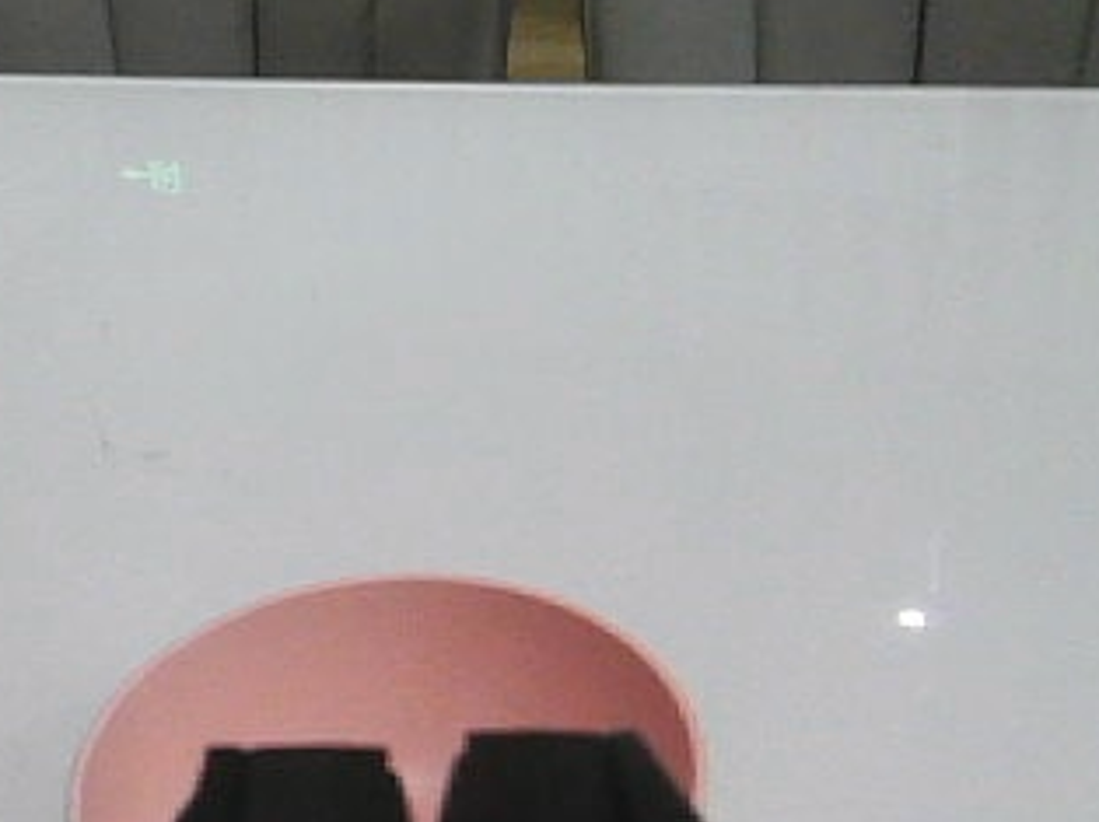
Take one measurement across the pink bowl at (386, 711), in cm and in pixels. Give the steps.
True size ≈ 13.5 cm
Edges: (75, 789), (656, 661)
Size in pixels = √((656 - 75)² + (789 - 661)²) = 595 px
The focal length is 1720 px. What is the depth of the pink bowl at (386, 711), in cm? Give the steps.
Depth = focal length × true size / size in pixels = 1720 × 13.5 / 595 = 39.0 cm
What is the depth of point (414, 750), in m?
0.431
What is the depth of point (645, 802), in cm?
10.8
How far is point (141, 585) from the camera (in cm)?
54.0
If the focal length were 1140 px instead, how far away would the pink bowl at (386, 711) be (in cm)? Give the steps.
Depth = focal length × true size / size in pixels = 1140 × 13.5 / 595 = 25.9 cm
